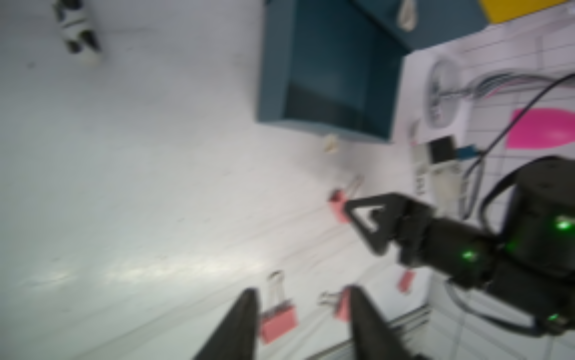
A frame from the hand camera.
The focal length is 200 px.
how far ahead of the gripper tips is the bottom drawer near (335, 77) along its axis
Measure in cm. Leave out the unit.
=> 25.5
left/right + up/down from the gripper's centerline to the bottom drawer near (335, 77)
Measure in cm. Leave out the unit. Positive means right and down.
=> [5.5, -8.1]
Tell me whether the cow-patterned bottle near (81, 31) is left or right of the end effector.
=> left
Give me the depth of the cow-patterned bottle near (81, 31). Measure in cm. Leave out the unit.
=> 13.6
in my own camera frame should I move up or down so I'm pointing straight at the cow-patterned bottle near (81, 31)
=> up
